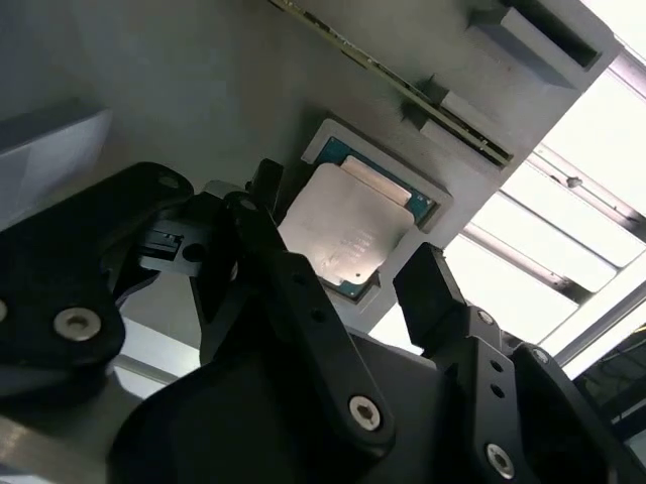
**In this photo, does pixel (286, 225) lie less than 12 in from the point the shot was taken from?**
yep

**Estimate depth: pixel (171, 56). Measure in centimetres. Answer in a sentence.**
From the viewpoint of this photo, pixel (171, 56) is 13.8 cm away.

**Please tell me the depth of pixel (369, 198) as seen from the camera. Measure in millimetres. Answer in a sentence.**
From the lens, pixel (369, 198) is about 146 mm away.

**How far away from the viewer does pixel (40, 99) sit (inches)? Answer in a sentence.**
The distance between the lens and pixel (40, 99) is 5.7 in.

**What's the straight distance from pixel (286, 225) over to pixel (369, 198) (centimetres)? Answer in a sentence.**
The distance of pixel (286, 225) from pixel (369, 198) is about 3.3 cm.

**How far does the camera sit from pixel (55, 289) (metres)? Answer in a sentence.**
From where the picture was taken, pixel (55, 289) is about 0.062 m away.

